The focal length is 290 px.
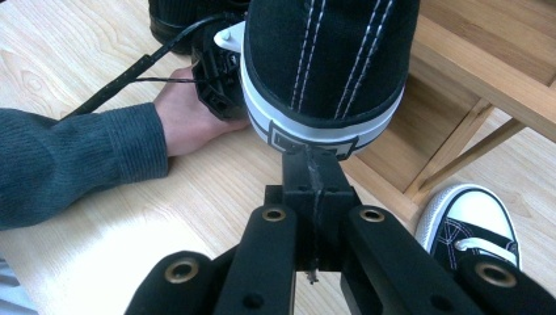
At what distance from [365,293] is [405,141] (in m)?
0.305

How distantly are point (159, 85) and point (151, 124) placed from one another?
12.9cm

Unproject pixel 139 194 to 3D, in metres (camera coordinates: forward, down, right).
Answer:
(0.316, 0.042, -0.153)

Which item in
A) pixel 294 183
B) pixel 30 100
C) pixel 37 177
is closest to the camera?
pixel 294 183

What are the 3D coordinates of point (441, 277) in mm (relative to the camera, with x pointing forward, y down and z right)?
(54, 23, 31)

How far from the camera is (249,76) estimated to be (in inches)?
5.77

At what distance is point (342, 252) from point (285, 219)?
0.88 inches

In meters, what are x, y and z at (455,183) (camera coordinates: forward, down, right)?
(0.324, 0.030, 0.204)

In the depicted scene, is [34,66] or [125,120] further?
[34,66]

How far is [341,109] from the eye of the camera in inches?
5.31

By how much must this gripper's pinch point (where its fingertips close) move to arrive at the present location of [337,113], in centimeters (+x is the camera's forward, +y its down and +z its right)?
(2.4, -2.7, 2.0)

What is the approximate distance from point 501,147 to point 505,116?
0.049m

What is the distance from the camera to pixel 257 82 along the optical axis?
14.3 centimetres

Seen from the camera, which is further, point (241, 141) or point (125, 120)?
point (241, 141)

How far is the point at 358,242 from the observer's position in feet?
0.224

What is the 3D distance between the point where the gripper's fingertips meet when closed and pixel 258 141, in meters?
0.236

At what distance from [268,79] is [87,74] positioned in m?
0.361

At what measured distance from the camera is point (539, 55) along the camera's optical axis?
0.158 m

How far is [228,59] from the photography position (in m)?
0.251

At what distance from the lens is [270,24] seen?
121mm

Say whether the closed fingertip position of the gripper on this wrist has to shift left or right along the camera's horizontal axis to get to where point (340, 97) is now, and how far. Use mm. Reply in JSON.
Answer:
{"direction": "right", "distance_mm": 20}

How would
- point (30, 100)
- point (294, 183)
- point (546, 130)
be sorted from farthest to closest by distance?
point (30, 100), point (546, 130), point (294, 183)

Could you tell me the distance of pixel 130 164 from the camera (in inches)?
10.53

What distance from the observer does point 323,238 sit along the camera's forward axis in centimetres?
8.4

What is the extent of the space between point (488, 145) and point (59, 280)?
0.401 meters

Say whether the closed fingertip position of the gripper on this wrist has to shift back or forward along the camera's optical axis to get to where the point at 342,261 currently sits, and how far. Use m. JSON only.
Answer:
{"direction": "back", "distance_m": 0.030}

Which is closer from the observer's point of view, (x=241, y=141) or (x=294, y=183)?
(x=294, y=183)
